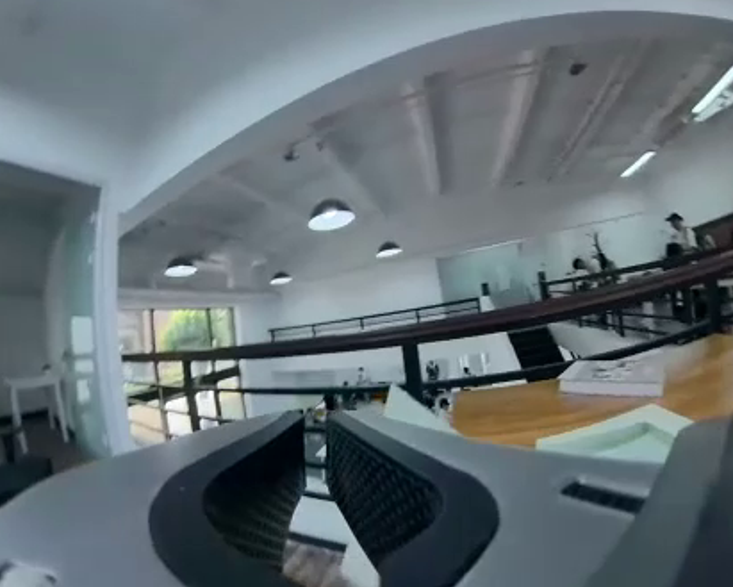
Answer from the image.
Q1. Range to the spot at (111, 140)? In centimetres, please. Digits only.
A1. 143.5

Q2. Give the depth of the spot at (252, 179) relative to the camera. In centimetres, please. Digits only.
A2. 387.1

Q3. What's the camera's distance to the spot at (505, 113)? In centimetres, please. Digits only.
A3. 367.3

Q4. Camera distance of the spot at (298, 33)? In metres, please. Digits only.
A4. 1.146

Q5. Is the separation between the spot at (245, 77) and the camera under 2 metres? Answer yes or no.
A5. Yes.

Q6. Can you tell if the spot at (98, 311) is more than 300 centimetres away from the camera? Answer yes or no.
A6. No.

